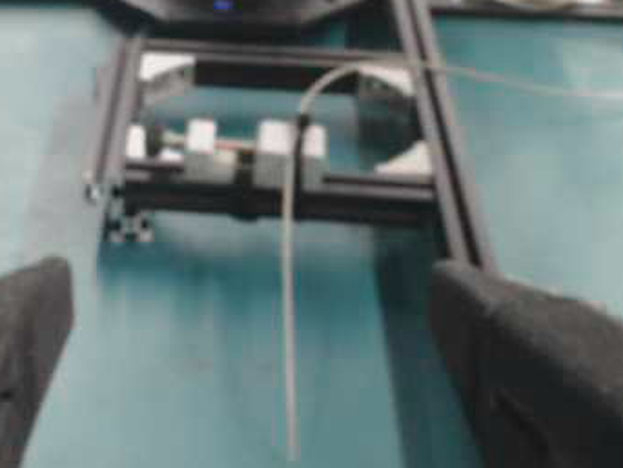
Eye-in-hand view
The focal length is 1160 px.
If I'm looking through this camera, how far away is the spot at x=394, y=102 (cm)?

68.0 cm

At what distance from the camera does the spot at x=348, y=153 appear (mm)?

651 mm

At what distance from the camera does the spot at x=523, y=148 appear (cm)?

67.1 cm

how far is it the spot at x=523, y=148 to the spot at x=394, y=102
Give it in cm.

7.8 cm

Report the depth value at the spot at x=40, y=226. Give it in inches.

22.4 in

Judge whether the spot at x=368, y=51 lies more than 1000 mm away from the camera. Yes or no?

no

